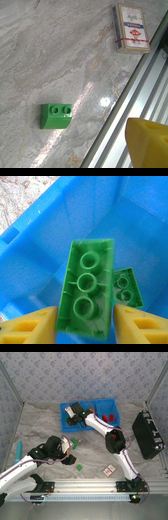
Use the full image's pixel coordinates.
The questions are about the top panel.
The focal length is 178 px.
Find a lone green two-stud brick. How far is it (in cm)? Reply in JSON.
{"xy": [56, 115], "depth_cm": 20.8}
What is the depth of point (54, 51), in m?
0.26
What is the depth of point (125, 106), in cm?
28.5
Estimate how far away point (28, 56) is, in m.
0.24
